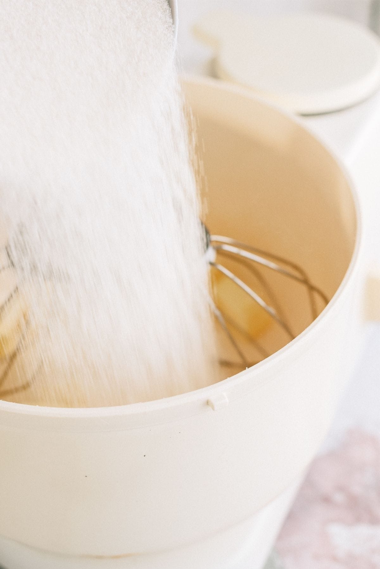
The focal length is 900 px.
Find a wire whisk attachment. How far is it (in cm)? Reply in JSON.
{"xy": [253, 298], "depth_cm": 46.0}
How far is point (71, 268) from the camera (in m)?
0.38
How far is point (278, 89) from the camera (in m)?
0.51
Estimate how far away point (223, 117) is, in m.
0.46
